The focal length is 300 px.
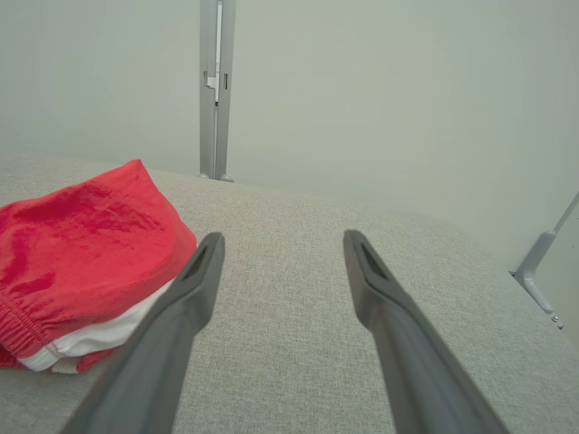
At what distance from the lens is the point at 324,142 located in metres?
0.79

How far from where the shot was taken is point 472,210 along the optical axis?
2.849 ft

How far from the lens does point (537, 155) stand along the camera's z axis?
784 millimetres

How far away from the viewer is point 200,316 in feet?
0.27

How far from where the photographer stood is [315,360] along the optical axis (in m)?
0.24

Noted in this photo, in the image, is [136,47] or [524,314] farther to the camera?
[136,47]

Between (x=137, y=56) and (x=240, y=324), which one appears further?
(x=137, y=56)

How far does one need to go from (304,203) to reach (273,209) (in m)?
0.06

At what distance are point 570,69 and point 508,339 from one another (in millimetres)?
733

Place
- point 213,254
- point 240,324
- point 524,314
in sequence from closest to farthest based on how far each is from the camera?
point 213,254
point 240,324
point 524,314

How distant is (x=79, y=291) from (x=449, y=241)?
1.521ft

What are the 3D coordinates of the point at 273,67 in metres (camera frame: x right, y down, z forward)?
(-0.037, -0.354, 0.704)

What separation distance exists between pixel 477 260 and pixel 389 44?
51.3cm

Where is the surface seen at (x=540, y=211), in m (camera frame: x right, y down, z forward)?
(0.705, -0.015, 0.861)

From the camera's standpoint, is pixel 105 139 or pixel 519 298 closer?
pixel 519 298

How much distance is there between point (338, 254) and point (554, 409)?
0.738 feet

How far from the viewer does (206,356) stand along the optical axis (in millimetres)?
220

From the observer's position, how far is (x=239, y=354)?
22.6cm

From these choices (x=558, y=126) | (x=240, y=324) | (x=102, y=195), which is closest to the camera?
(x=102, y=195)

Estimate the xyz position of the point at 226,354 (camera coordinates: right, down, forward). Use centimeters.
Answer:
(-4.7, 10.5, 22.4)

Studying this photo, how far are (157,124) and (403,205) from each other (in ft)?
2.32

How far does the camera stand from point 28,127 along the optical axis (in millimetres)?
771

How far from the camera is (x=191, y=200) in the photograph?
411mm
